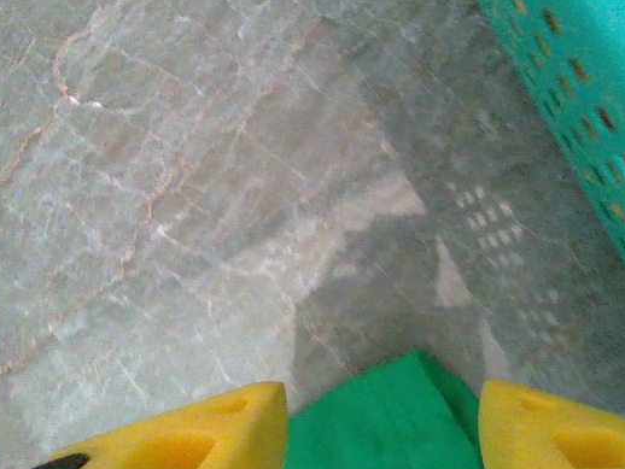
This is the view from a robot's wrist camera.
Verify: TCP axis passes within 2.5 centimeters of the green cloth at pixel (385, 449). Nope
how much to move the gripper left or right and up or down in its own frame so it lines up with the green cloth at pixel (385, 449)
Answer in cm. right by 0.1, down by 5.2
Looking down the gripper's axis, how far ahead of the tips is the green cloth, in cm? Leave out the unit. 3.1
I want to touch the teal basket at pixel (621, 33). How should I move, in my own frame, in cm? right by 2.5, up by 6.9, back by 1.5
